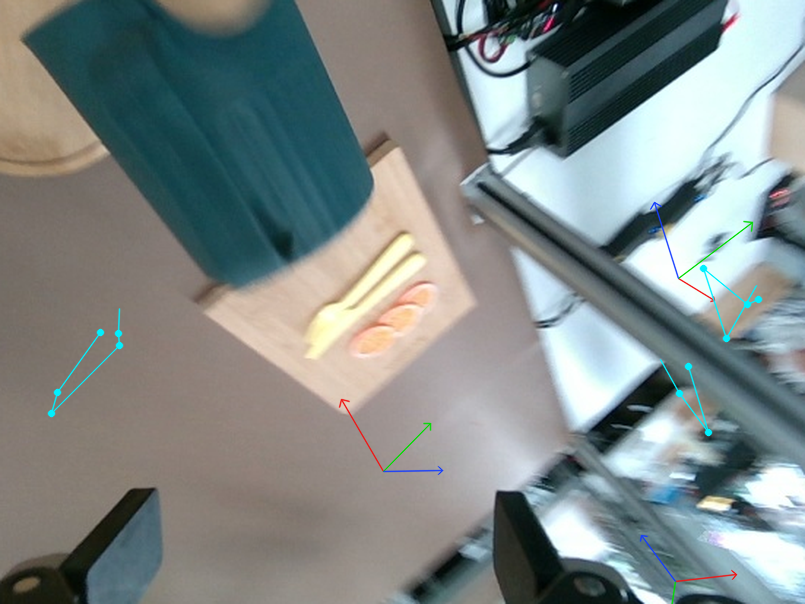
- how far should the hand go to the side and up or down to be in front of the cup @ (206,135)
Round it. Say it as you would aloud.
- Left by three centimetres, then up by eleven centimetres.
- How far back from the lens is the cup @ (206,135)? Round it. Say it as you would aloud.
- Fifteen centimetres.
